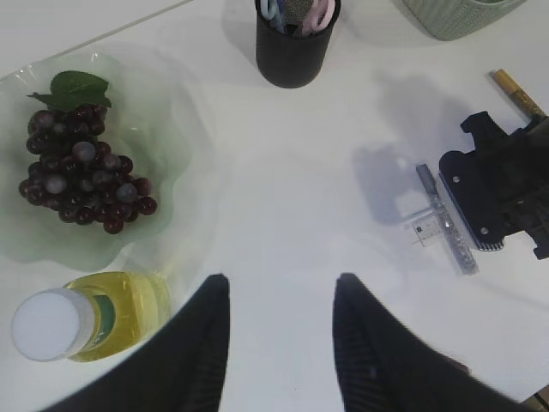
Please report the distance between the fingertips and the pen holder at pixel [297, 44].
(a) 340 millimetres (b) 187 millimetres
(a)
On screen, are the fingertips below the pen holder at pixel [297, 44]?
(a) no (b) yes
(b)
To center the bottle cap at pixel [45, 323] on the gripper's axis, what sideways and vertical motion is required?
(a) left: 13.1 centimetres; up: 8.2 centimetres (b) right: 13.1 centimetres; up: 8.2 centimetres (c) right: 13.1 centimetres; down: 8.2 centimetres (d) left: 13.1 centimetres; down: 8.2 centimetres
(d)
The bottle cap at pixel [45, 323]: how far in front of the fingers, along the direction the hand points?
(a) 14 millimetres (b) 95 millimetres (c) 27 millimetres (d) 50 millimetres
(b)
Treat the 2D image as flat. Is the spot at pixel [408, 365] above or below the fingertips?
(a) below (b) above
(a)
